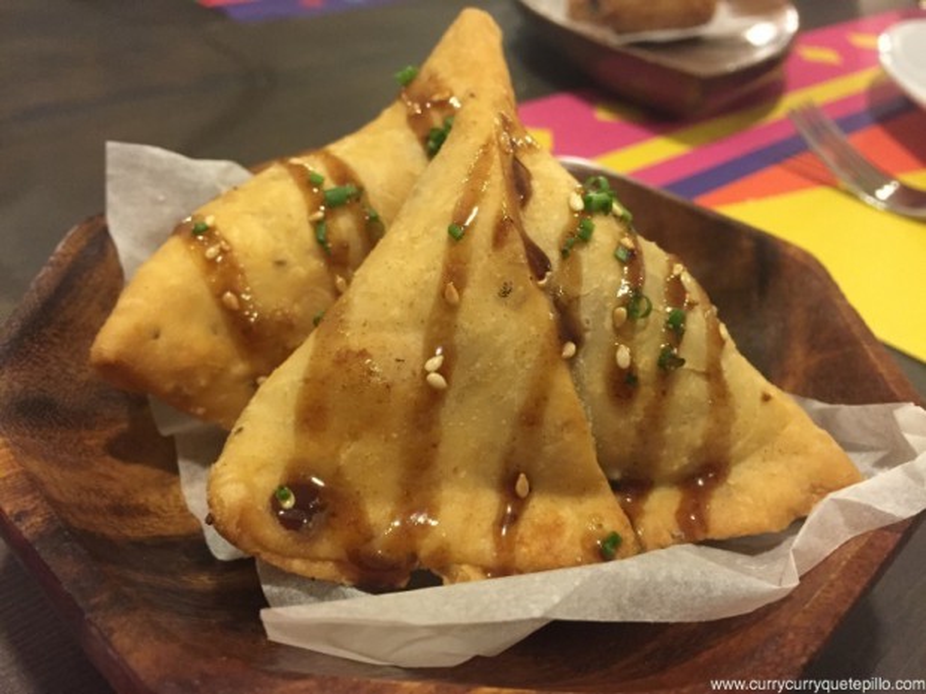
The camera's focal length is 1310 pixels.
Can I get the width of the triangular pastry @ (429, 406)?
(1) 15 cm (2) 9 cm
(2) 9 cm
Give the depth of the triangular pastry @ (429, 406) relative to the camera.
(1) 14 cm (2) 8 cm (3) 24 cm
(3) 24 cm
